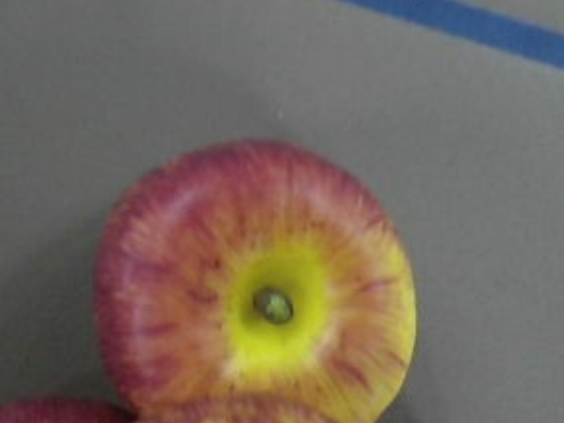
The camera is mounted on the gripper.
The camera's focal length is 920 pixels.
Q: What depth would a depth sensor at the camera report for the surface at (268, 82)? Use a full sentence.
A: Along the camera's viewing axis, the surface at (268, 82) is 24.7 cm out.
Q: Estimate the camera's range to the surface at (26, 420). Use a full sentence.
A: The distance from the camera to the surface at (26, 420) comes out to 19.3 cm.
Q: Is the surface at (224, 129) further away from the camera than the surface at (169, 257)? Yes or no?
A: Yes.
Q: Give me the range from the camera to the surface at (299, 64). Use a full sentence.
A: The surface at (299, 64) appears at a camera distance of 24.8 cm.
Q: Next, the distance between the surface at (224, 129) and the surface at (268, 82). Use a full sentence.
A: The surface at (268, 82) lies at a distance from the surface at (224, 129) of about 1.8 cm.
Q: Let me know the depth of the surface at (487, 356). Use a full sentence.
A: Measured from the camera, the surface at (487, 356) is 25.5 cm away.
